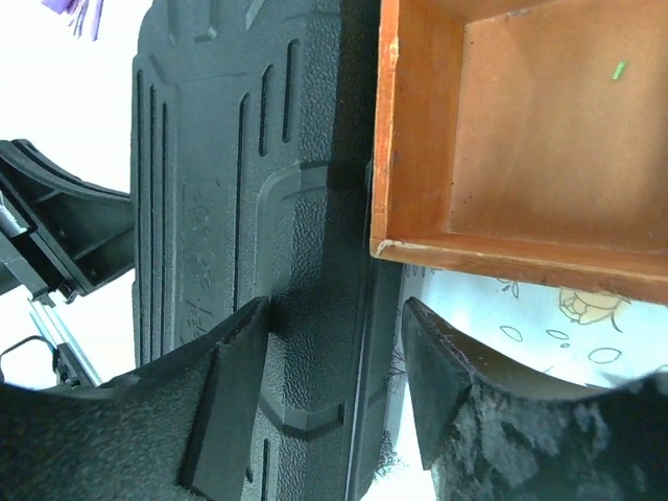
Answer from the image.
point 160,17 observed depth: 17.6 centimeters
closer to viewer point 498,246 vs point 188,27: point 498,246
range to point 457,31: 14.7 centimeters
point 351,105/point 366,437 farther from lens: point 366,437
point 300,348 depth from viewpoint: 14.1 centimeters
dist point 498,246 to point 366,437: 10.3 centimeters
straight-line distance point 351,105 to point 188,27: 8.6 centimeters
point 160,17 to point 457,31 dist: 12.7 centimeters
